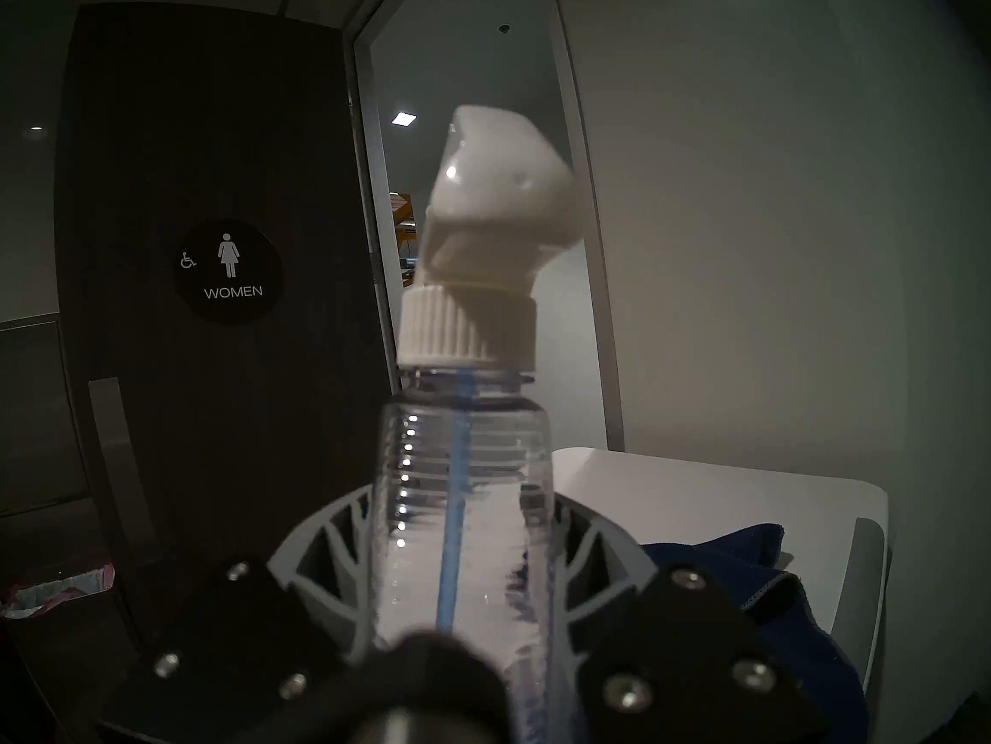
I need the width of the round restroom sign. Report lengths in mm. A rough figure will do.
approx. 293 mm
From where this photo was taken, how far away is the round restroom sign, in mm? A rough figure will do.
approx. 1111 mm
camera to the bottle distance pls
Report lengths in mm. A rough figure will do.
approx. 89 mm
